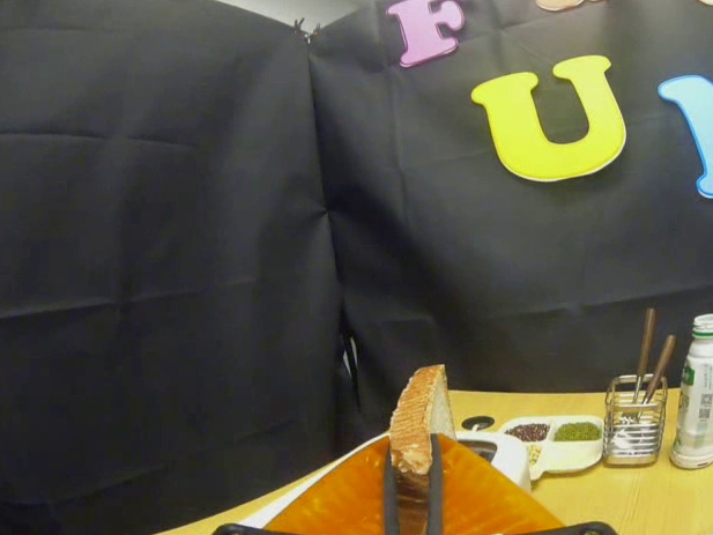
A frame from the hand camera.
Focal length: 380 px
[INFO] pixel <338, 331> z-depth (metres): 0.985
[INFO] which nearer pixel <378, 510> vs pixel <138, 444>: pixel <378, 510>
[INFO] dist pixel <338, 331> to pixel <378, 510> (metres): 0.909
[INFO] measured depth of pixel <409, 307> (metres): 0.891
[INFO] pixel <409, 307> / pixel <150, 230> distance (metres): 0.621
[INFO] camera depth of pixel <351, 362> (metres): 1.028
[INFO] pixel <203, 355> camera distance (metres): 0.730
